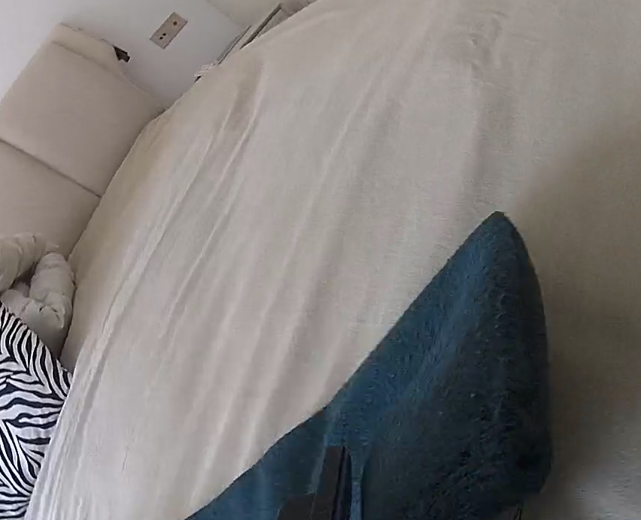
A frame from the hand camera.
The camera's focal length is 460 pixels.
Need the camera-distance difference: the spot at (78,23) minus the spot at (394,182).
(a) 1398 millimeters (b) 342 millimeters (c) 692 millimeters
(a)
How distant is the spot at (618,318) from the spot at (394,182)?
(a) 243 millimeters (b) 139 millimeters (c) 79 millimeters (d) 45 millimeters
(b)
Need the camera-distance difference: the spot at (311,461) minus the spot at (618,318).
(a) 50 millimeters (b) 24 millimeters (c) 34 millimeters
(a)
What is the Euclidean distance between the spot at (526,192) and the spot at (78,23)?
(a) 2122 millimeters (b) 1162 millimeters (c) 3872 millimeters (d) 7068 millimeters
(a)
